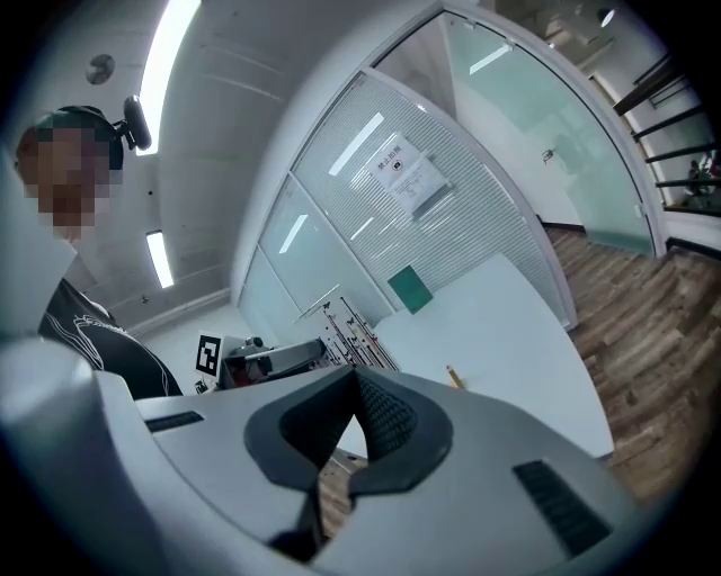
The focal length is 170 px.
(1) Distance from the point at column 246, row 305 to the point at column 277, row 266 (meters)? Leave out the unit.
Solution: 1.69
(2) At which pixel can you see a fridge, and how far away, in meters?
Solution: Can't see any fridge.
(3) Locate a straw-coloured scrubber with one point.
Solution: Not visible.
